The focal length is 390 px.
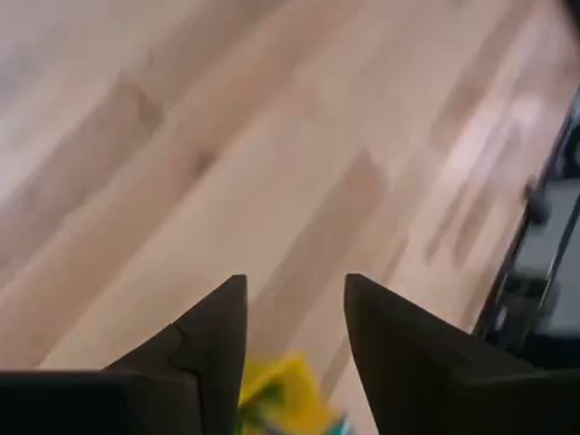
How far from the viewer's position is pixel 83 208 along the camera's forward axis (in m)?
0.23

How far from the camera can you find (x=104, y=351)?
0.23 meters

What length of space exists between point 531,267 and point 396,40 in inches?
12.20

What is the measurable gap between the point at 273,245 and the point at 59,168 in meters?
0.16

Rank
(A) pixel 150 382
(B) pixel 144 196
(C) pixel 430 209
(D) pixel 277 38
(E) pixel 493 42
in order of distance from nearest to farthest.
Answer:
(A) pixel 150 382 < (B) pixel 144 196 < (D) pixel 277 38 < (C) pixel 430 209 < (E) pixel 493 42

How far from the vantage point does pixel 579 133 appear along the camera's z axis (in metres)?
0.70

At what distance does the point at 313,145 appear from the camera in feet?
1.08

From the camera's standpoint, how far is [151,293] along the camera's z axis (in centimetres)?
25.1

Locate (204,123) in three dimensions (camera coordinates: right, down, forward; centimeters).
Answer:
(-6.2, -6.7, 27.9)

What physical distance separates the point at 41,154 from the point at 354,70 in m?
0.27

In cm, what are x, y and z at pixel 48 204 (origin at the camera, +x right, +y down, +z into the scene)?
(-14.3, -0.8, 22.2)

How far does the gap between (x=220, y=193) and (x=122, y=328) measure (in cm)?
11.1

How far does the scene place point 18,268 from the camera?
212 millimetres

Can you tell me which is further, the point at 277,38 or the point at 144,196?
the point at 277,38

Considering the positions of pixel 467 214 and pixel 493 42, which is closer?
pixel 467 214

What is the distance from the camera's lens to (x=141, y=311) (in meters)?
0.25

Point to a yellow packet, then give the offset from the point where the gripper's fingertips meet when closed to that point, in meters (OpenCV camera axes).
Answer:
(280, 396), offset (-0.009, 0.086, 0.120)

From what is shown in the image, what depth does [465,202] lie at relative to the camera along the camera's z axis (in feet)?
1.42
